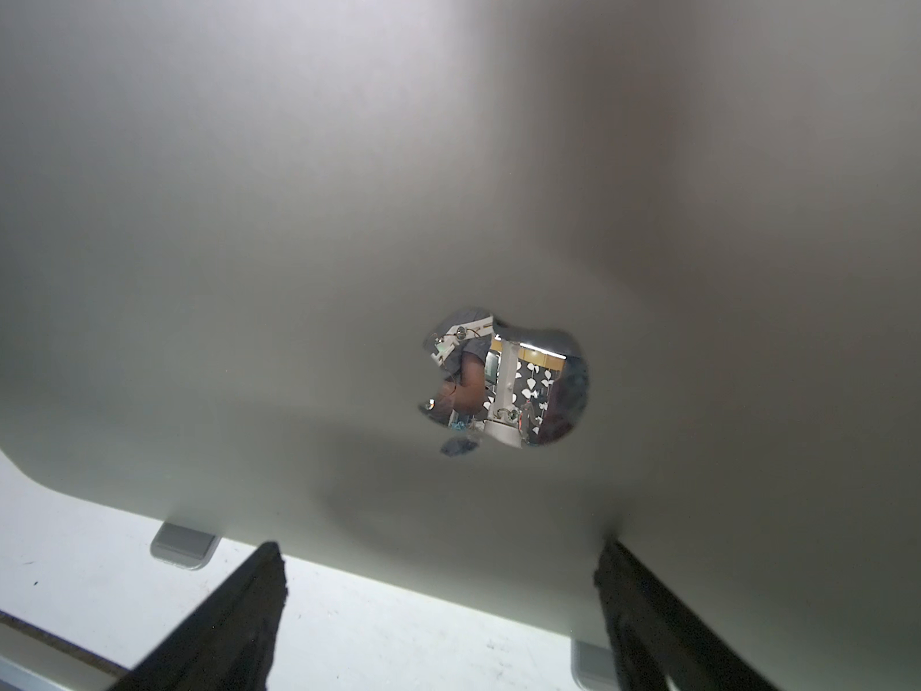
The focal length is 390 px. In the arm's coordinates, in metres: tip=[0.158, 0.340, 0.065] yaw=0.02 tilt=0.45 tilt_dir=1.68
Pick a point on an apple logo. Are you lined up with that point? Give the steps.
Apple logo: at (513, 390)
Going straight down, the gripper lands at: (444, 529)
Gap right in the image ≈ 0.015 m
Gap up in the image ≈ 0.041 m
Image right, in the arm's axes = (cos(yaw), sin(yaw)) = (cos(0.02), sin(0.02)) = (1.000, 0.020)
Image up, in the arm's axes = (-sin(yaw), cos(yaw)) = (-0.020, 1.000)
Move = gap right × image right + gap up × image up = 0.015 × (1.000, 0.020) + 0.041 × (-0.020, 1.000) = (0.014, 0.041) m
New position = tip + move = (0.158, 0.340) + (0.014, 0.041) = (0.172, 0.381) m
Distance to move = √(0.014² + 0.041²) = 0.043 m
Lined up (within 0.02 m)? 0.043 ≥ 0.02, so no
